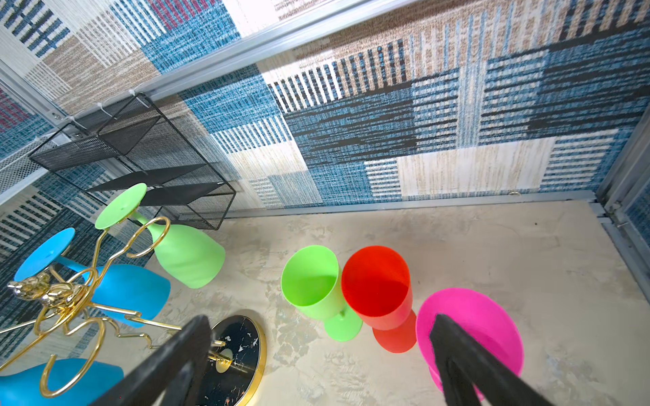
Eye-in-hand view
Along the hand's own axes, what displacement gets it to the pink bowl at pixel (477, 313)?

right 16.5 centimeters, then down 11.9 centimeters, then forward 10.0 centimeters

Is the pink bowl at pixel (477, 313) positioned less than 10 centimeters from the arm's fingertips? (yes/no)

no

